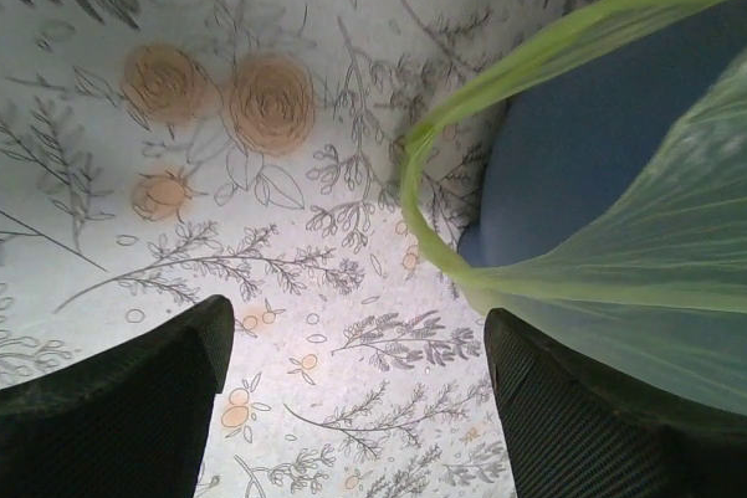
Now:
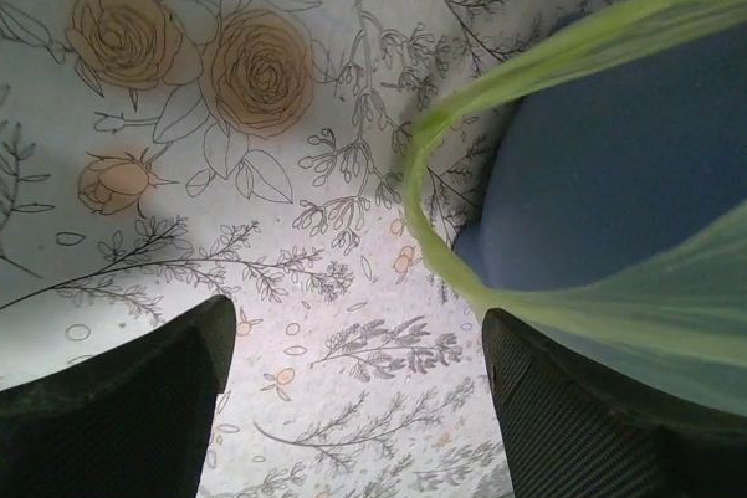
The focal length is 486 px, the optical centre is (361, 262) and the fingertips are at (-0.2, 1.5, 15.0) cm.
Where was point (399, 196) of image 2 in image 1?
[400, 200]
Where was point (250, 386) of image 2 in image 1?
[278, 369]
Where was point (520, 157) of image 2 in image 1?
[506, 159]
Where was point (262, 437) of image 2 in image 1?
[292, 417]
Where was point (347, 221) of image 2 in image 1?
[354, 223]
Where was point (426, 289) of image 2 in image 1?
[437, 285]
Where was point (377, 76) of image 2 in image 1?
[370, 99]
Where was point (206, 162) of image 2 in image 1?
[230, 176]
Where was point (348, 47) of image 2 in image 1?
[342, 77]
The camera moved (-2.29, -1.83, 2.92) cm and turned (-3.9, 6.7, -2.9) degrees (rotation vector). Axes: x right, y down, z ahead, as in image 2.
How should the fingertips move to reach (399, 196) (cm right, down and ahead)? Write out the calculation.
In image 1: (400, 200)
Lens distortion: small
Without the rotation = (400, 200) rotated by (3.9, -6.7, 2.9) degrees = (347, 167)
Disparity in x = 347 - 399 = -52 px
Pixels from centre = 347 - 361 = -14 px
Depth = (focal length · move right - pixels from centre · move ahead) / disparity = (486 · (-2.29) - (-14) · 2.92) / (-52) = (-1112.94 - (-40.88)) / (-52) = -1072.06 / (-52) = 20.6 cm
Right of the camera = (x - centre x) · depth / focal length = (399 - 361) · 20.6 / 486 = 1.6 cm
Down from the camera = (y - centre y) · depth / focal length = (196 - 262) · 20.6 / 486 = -2.8 cm
Offset = (right, down, depth) - fingertips = (1.6, -2.8, 20.6) - (-0.2, 1.5, 15.0) = (1.8, -4.3, 5.6) cm
Between the fingers? no
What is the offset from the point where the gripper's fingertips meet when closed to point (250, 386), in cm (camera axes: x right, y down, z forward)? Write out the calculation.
In image 1: (278, 369)
Lens distortion: small
Without the rotation = (278, 369) rotated by (3.9, -6.7, 2.9) degrees = (215, 331)
Disparity in y = 331 - 386 = -55 px
Pixels from centre = 331 - 262 = 69 px
Depth = (focal length · move down - pixels from centre · move ahead) / disparity = (486 · (-1.83) - 69 · 2.92) / (-55) = (-889.38 - 201.48) / (-55) = -1090.86 / (-55) = 19.8 cm
Right of the camera = (x - centre x) · depth / focal length = (250 - 361) · 19.8 / 486 = -4.5 cm
Down from the camera = (y - centre y) · depth / focal length = (386 - 262) · 19.8 / 486 = 5.1 cm
Offset = (right, down, depth) - fingertips = (-4.5, 5.1, 19.8) - (-0.2, 1.5, 15.0) = (-4.3, 3.6, 4.8) cm
Between the fingers? no
